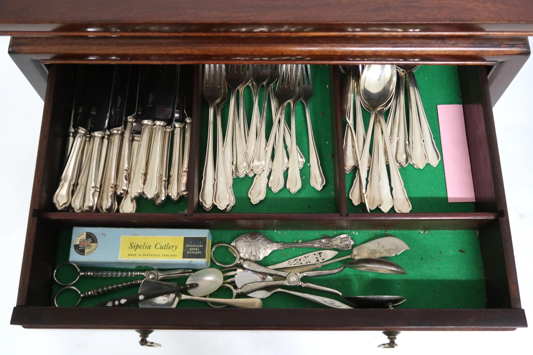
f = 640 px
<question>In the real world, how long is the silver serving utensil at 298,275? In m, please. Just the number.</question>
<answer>0.220</answer>
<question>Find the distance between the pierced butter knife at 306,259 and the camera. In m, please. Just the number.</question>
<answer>0.852</answer>
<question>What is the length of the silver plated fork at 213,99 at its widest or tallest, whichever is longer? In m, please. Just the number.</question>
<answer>0.208</answer>
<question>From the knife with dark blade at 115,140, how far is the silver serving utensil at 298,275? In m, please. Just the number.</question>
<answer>0.317</answer>
